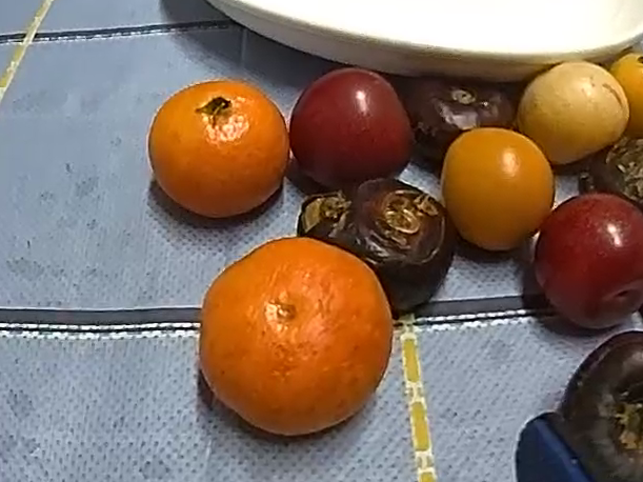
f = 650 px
### Sliding the small orange @ (297, 325) toward the dark purple fruit @ (636, 410)? Push it right or left, as the camera sees it?
right

### Would the dark purple fruit @ (636, 410) be in the half of this photo touching the neighbouring image if the neighbour went on the right?
yes

